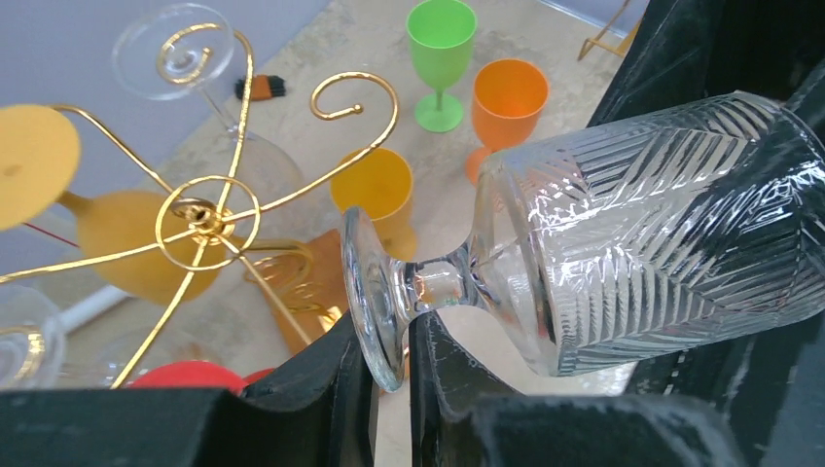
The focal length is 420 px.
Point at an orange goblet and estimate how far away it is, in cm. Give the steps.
Pixel: (511, 88)
Endpoints: (472, 119), (534, 125)
Size in the image = √((534 − 472)² + (125 − 119)²) = 62 px
Real size ≈ 6.9 cm
Distance from the camera = focal length × real size ÷ size in the image = 420 × 6.9 ÷ 62 = 46.7 cm
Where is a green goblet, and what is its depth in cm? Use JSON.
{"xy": [445, 55], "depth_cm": 48.7}
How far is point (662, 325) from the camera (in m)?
0.096
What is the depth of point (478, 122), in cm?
47.5
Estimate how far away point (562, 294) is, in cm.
9.2
